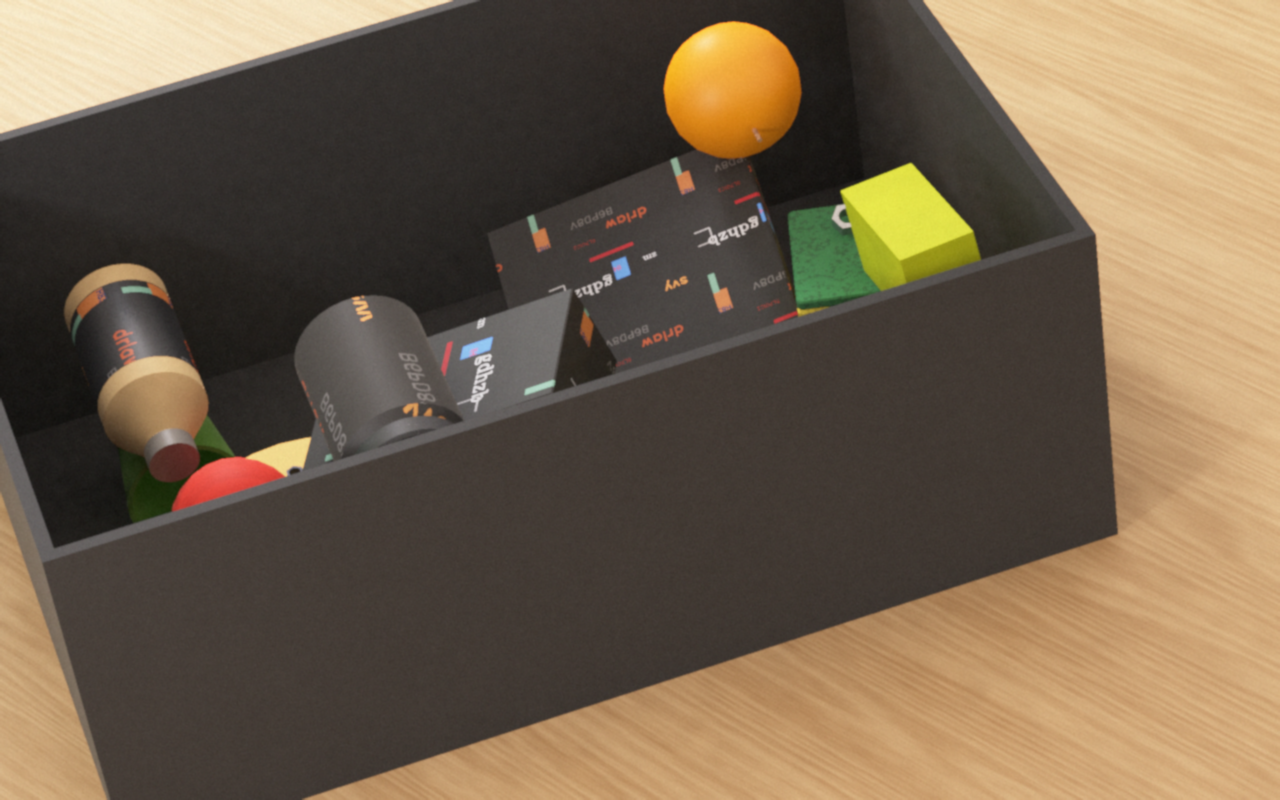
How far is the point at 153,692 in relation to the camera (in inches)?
90.89

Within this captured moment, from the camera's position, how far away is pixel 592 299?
255.1 centimetres

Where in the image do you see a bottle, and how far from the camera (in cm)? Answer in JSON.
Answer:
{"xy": [138, 367], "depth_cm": 248.6}

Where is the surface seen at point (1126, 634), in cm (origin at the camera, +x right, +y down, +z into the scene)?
(27.5, 13.3, 240.8)

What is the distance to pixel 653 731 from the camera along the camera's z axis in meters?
2.395

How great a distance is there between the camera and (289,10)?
301.3 cm

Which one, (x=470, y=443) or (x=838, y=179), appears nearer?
(x=470, y=443)

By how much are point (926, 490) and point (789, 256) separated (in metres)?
0.346

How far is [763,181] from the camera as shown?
2.743m

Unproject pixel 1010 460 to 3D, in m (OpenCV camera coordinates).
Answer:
(0.210, 0.034, 2.413)

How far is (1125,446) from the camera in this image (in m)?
2.533

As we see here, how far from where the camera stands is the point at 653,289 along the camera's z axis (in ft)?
8.335

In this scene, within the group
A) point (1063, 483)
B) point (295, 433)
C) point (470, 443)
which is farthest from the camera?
point (295, 433)

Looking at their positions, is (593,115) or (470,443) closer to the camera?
(470,443)

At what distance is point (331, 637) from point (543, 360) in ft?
0.649

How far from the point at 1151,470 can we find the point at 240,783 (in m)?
0.571

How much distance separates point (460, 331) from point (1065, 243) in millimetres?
358

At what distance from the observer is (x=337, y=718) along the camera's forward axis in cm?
236.2
